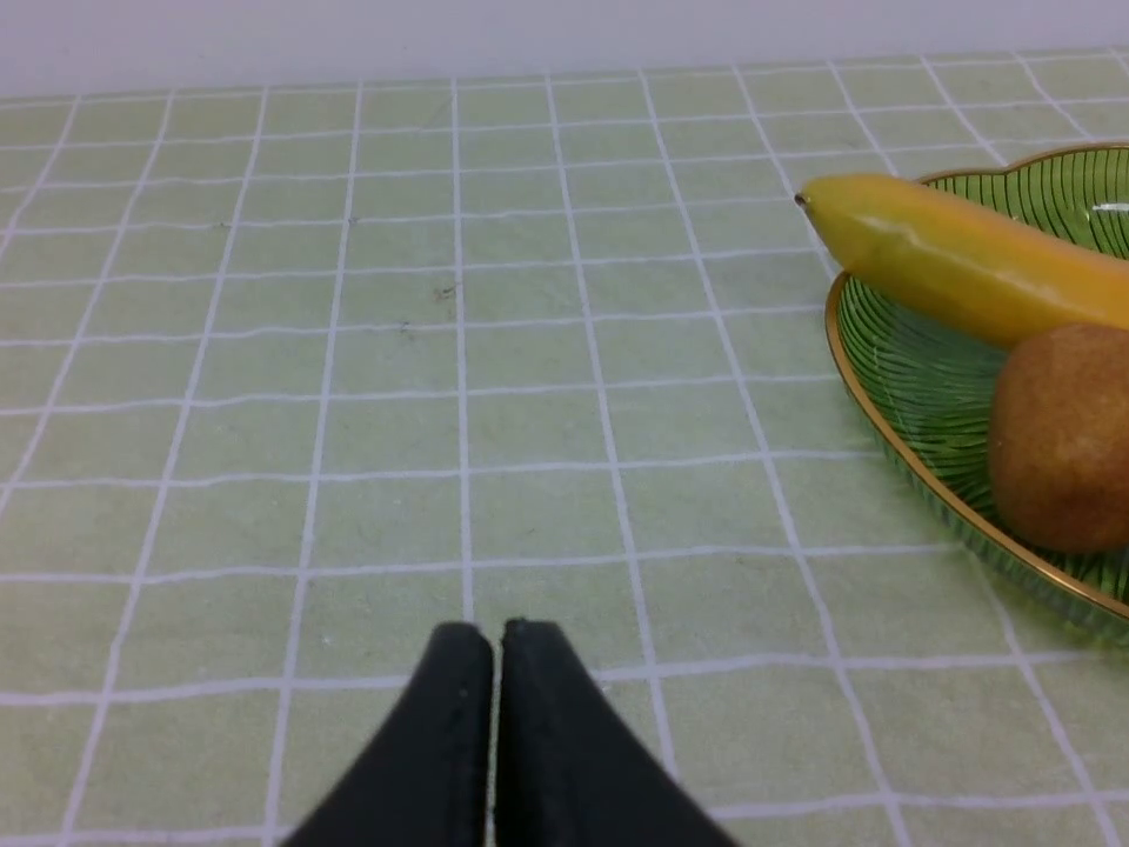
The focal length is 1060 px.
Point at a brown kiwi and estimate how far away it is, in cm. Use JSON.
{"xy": [1087, 451], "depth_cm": 27.7}
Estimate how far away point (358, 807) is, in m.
0.078
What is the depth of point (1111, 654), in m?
0.283
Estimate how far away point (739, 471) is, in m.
0.340
